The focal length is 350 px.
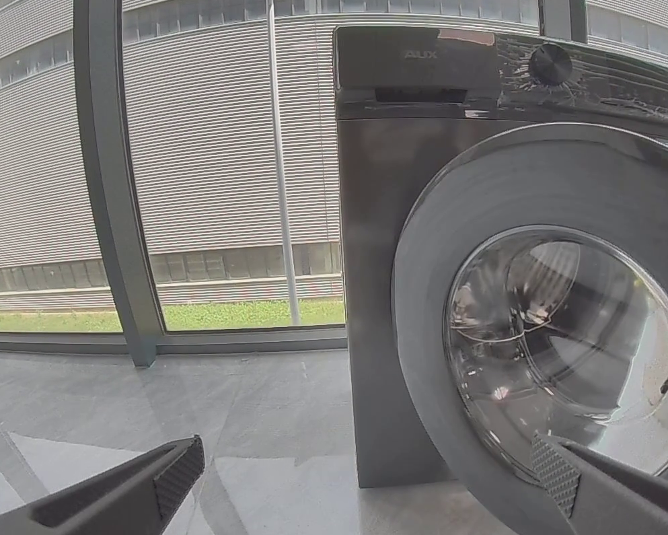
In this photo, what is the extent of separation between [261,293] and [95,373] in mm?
700

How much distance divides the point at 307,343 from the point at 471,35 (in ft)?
3.466

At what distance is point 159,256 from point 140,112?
0.504m

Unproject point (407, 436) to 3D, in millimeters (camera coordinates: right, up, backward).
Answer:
(132, -312, -597)

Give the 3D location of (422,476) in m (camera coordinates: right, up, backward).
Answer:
(0.178, -0.433, -0.643)

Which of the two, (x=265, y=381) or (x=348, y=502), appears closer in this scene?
(x=348, y=502)

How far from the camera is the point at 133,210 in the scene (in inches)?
43.91

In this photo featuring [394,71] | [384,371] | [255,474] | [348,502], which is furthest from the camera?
[255,474]

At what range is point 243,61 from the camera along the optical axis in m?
0.985

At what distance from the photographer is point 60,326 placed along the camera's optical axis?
1.313 meters

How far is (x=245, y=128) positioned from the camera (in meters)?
1.057

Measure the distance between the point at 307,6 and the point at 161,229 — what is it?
87.9 centimetres

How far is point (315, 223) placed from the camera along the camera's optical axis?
115.9 cm

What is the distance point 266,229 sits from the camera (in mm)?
1166

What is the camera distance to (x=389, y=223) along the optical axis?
46.6 centimetres

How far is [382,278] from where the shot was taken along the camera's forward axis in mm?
491

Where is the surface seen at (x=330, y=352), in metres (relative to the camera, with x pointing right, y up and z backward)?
(-0.014, -0.299, -1.213)

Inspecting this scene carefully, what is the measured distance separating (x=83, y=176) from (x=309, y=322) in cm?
98.8

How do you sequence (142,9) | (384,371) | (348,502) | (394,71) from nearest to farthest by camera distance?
(394,71), (384,371), (348,502), (142,9)

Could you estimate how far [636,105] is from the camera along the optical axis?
38.6cm

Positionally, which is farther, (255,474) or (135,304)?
(135,304)

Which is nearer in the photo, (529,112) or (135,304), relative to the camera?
(529,112)

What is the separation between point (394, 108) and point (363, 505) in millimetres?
730
